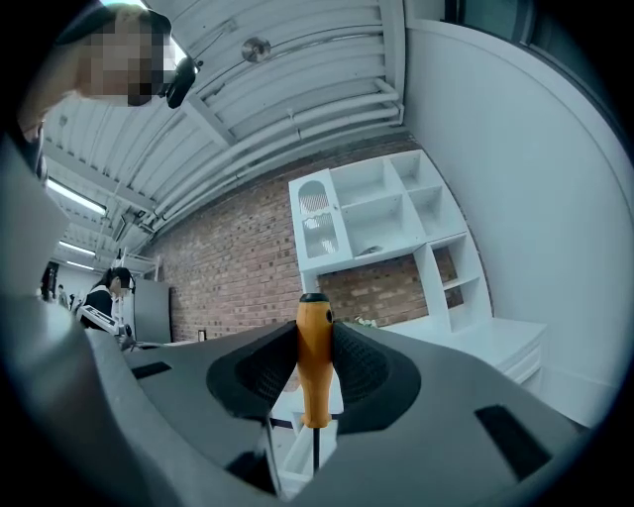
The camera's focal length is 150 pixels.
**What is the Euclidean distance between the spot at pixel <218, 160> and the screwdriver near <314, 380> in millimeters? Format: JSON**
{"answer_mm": 1847}

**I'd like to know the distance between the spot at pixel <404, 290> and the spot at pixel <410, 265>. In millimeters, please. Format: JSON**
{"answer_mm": 180}

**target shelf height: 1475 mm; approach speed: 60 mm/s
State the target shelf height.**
1475 mm

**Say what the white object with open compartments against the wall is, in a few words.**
A shelving unit

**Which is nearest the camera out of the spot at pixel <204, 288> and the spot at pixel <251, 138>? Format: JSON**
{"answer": "spot at pixel <251, 138>"}

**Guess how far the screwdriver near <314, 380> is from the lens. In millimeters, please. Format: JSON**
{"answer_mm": 94}

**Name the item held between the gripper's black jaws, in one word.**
Screwdriver

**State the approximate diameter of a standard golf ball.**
About 43 mm

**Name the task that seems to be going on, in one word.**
Assembly

